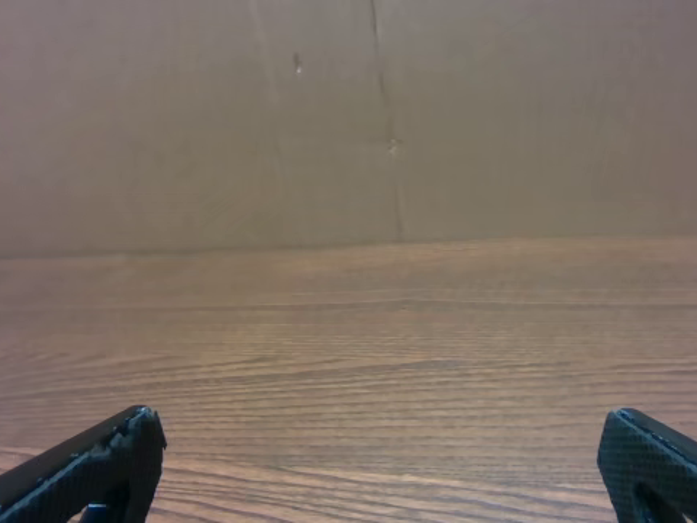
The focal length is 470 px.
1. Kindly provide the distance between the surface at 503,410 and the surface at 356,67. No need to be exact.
Roughly 41 cm
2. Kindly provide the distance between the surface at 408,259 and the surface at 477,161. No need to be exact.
Roughly 15 cm
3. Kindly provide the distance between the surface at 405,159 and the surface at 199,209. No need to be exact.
Roughly 31 cm
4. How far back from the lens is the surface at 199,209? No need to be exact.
Roughly 70 cm
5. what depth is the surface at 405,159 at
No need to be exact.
Roughly 59 cm
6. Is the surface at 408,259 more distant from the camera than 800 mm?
No
